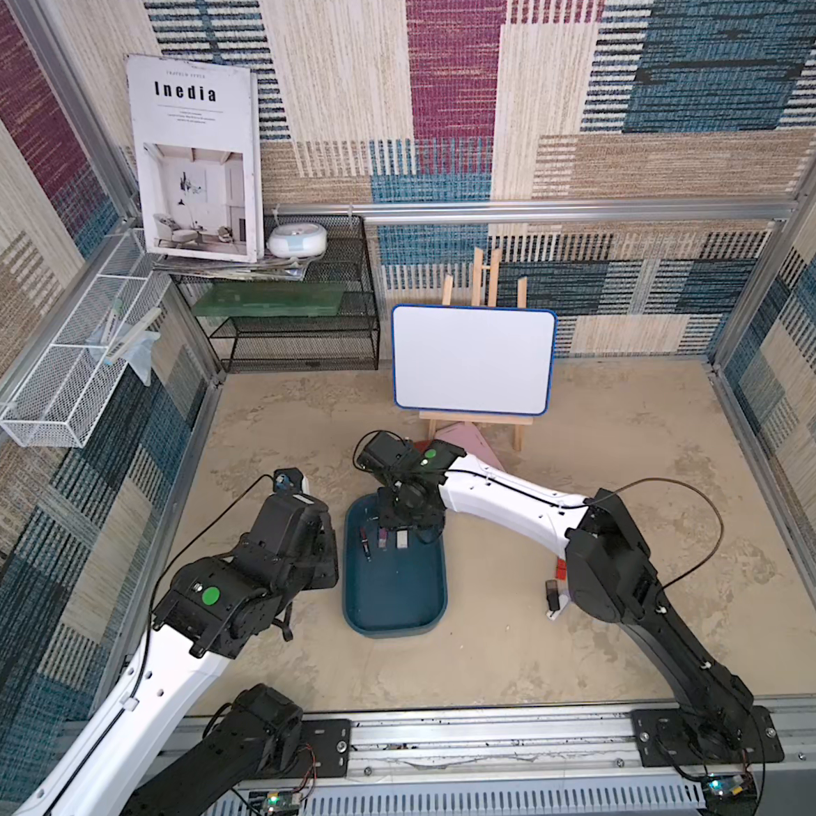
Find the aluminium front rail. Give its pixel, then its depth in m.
(456, 764), 0.738 m
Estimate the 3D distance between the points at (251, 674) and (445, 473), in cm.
47.7
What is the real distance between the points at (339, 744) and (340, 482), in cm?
44.3
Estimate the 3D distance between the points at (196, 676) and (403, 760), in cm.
43.1
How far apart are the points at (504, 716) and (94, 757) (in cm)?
55.5
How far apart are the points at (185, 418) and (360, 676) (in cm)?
68.0
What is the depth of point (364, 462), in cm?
75.3
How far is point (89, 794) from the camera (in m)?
0.394
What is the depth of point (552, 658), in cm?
83.3
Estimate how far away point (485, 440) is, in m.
1.064
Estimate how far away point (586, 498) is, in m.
0.592
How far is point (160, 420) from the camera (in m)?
1.054
